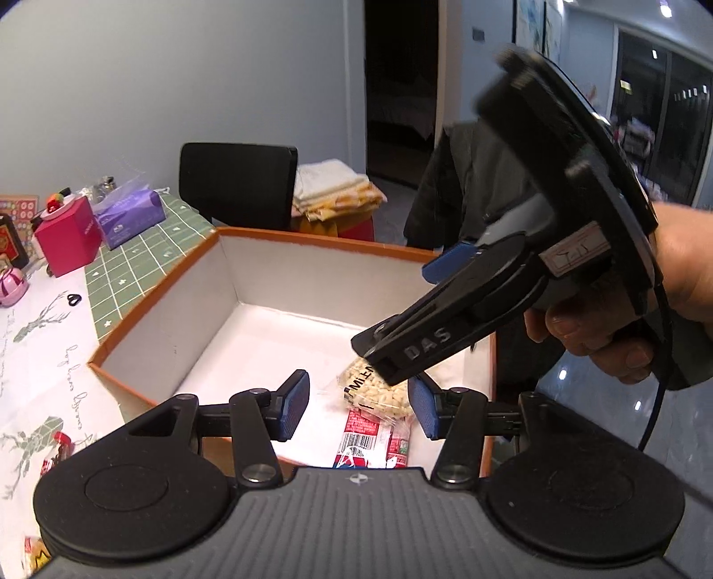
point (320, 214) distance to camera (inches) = 36.8
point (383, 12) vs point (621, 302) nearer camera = point (621, 302)
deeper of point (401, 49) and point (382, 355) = point (401, 49)
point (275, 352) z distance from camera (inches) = 14.2
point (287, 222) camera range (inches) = 24.5
